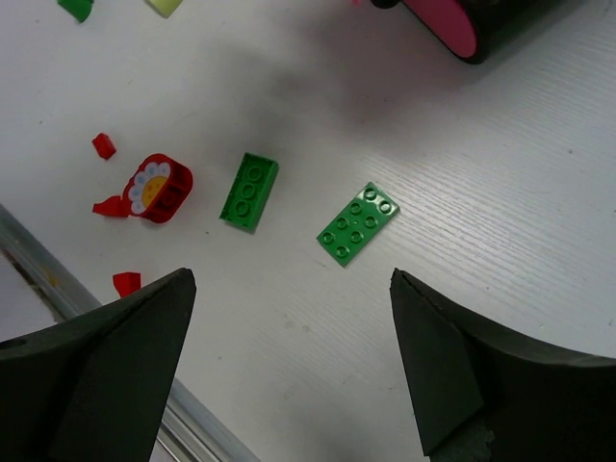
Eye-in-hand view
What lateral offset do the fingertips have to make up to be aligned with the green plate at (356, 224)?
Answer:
1.7 in to the right
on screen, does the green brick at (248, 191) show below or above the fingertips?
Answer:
above
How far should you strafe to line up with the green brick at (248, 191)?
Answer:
1.9 in to the left
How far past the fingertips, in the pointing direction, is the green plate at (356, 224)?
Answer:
4.5 in
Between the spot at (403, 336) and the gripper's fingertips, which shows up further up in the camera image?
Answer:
the gripper's fingertips
